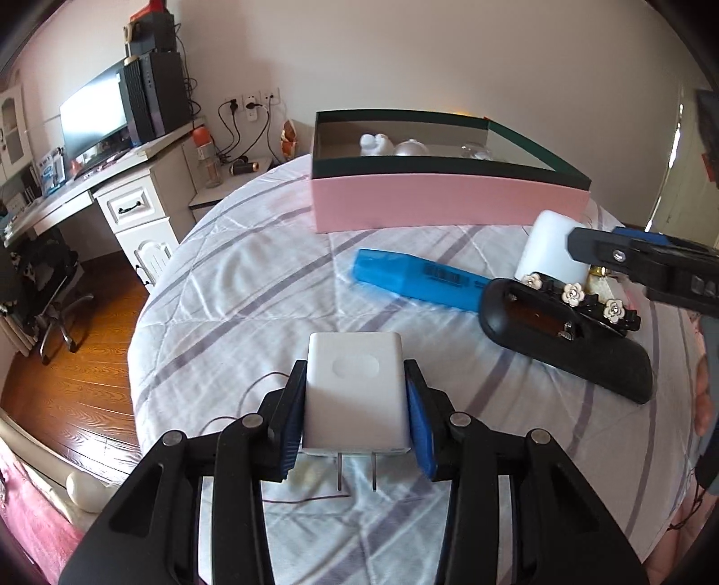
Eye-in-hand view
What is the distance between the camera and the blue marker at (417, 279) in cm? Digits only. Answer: 15.5
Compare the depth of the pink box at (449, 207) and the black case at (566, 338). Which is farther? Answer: pink box
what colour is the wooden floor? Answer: the floor is brown.
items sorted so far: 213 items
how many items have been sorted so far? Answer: 213 items have been sorted so far.
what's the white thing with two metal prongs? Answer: it's a plug-in charger.
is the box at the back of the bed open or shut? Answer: it's open at the top.
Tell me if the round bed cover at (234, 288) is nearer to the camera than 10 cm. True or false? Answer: false
